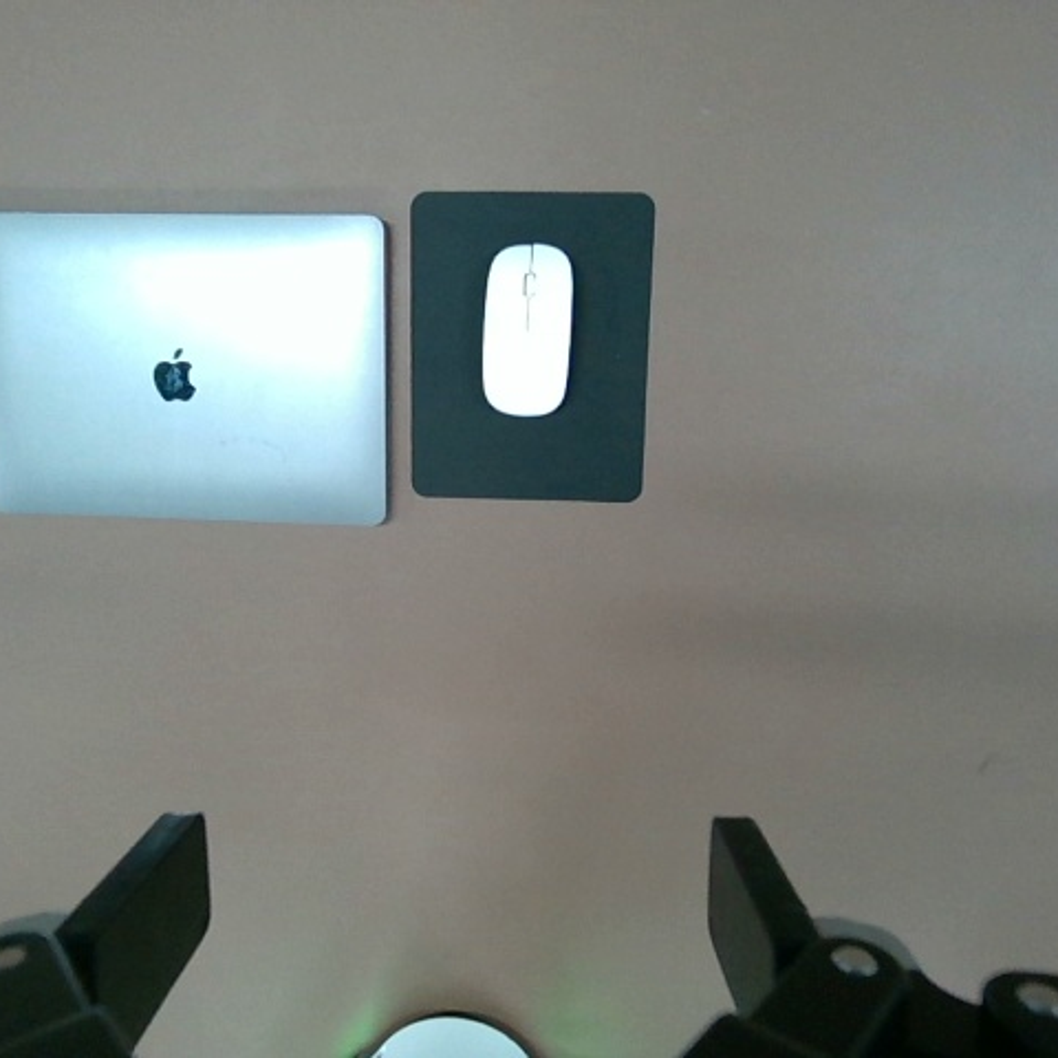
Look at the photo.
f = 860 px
Prompt: Roughly where is the white mouse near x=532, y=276 relative to the camera, in millimeters? Use x forward, y left, z up for the axes and give x, y, z.
Response: (565, -14, 173)

Prompt: xyz of the silver laptop relative to the camera, in millimeters, axes x forward, y left, z up.
Response: (599, 234, 122)

